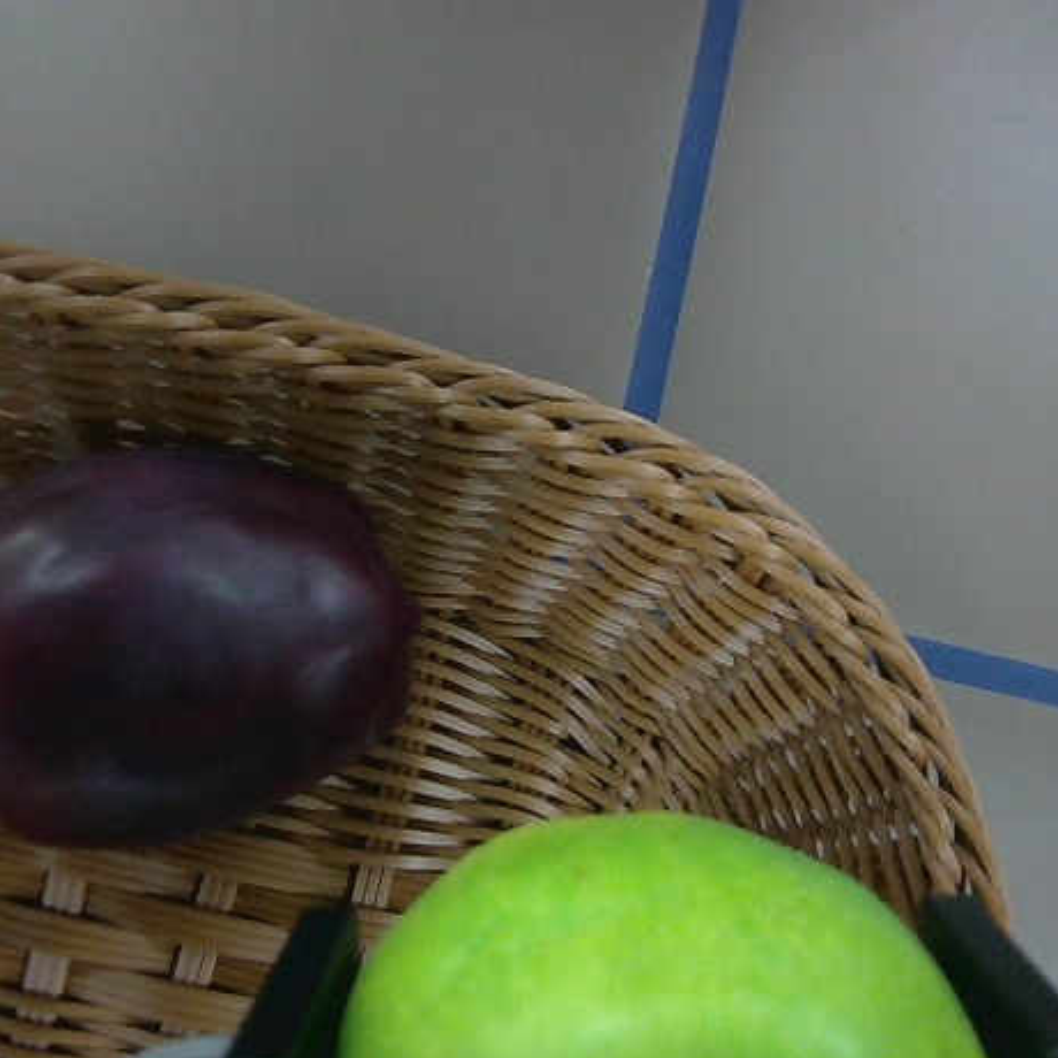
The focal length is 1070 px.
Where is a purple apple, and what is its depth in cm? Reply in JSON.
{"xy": [162, 647], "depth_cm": 18.9}
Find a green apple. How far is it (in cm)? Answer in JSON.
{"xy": [665, 953], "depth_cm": 12.5}
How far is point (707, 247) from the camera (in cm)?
28.8
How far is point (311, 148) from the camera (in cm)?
27.6
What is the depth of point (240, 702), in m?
0.194
